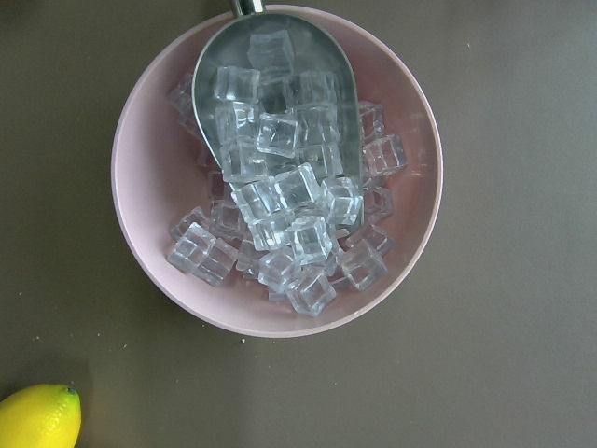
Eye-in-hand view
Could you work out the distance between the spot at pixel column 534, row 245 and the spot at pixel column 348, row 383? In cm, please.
19.4 cm
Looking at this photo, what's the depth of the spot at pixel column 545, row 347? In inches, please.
14.3 in
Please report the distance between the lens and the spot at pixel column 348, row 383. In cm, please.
36.4 cm
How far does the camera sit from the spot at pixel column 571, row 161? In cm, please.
36.0 cm
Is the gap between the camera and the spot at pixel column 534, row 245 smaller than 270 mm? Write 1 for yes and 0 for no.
0
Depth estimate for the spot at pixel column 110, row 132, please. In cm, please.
36.0 cm
